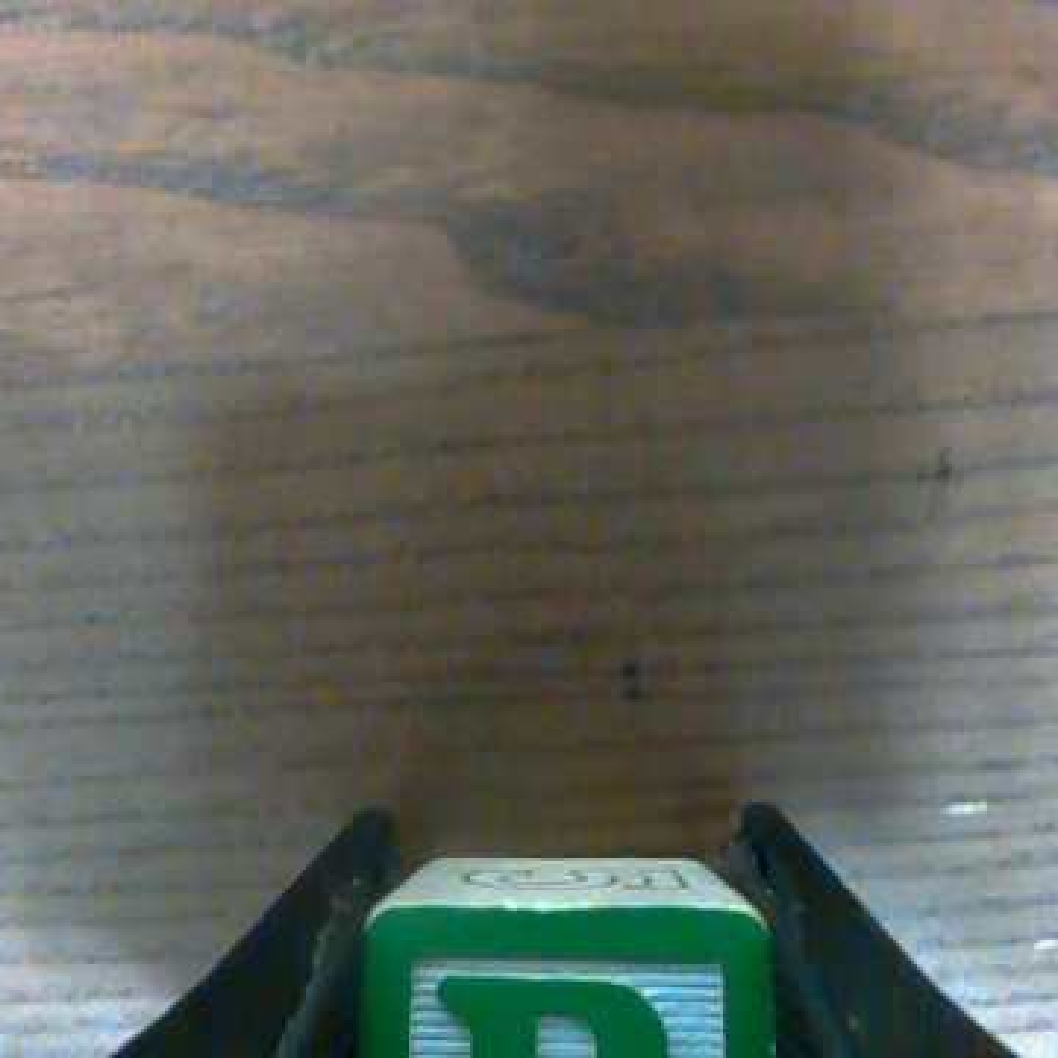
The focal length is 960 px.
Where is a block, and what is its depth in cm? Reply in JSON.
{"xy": [536, 956], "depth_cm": 7.0}
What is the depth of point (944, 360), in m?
0.097
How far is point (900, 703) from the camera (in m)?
0.099
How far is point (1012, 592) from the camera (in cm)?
9.9
